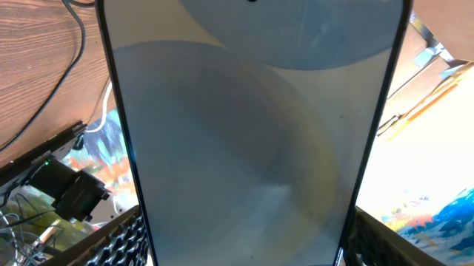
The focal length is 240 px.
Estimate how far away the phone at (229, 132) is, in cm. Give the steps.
Physical size: about 7.6 cm
Endpoints: (124, 132), (375, 132)
Apparent size = 375 - 124 = 251 px
Distance from the camera = focal length * physical size / apparent size = 240 * 7.6 / 251 = 7.3 cm
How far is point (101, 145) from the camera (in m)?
1.157
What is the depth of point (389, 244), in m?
0.065
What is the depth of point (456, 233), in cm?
111.3
